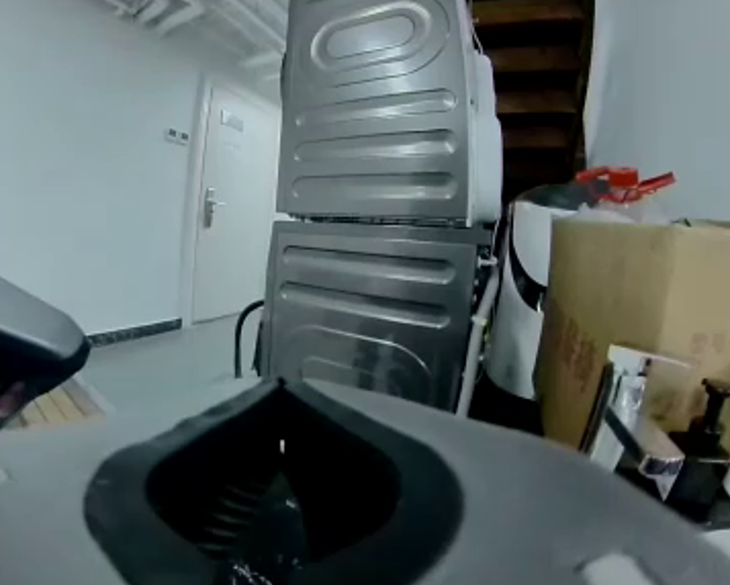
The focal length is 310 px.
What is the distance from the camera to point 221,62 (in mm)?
2039

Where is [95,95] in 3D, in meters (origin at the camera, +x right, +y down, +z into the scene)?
(-1.628, -1.189, 1.168)

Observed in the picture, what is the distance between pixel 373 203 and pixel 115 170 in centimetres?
187.6

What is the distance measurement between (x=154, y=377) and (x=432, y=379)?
1.666 m

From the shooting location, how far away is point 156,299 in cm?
202.2

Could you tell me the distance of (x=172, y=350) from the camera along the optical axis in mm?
1934

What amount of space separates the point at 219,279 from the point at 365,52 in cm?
245.2

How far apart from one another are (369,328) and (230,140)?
248.4 centimetres

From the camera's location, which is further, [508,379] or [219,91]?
[219,91]

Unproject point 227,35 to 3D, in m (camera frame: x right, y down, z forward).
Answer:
(-1.064, -2.187, 1.880)

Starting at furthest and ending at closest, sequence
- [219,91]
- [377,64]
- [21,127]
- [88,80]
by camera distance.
[219,91], [88,80], [21,127], [377,64]

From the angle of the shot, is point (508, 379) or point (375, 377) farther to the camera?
point (508, 379)

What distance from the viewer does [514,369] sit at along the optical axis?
1317mm

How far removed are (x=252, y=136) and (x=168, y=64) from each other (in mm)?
1127

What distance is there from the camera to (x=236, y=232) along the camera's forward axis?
2716 mm

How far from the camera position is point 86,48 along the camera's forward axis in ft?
3.265

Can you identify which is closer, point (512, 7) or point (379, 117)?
point (379, 117)

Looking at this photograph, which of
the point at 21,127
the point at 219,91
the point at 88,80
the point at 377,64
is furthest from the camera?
the point at 219,91

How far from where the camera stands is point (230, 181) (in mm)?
2493

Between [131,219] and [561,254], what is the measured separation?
7.549ft

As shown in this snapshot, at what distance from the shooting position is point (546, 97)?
5.401 ft

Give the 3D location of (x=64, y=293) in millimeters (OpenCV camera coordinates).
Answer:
(-1788, 103, 1333)

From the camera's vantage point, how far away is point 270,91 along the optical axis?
2.659m
